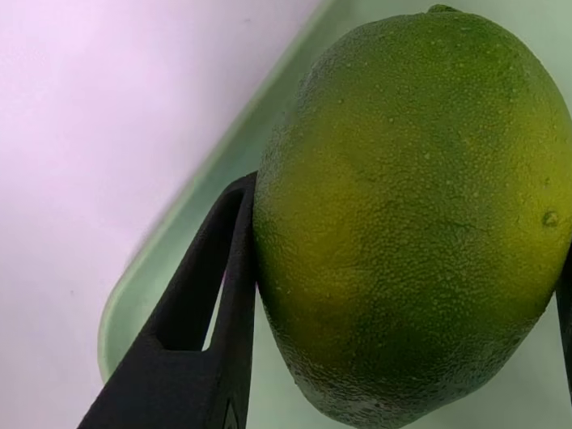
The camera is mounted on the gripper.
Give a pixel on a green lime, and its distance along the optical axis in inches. (413, 218), 3 inches
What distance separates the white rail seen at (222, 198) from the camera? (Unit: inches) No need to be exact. White rail not found.
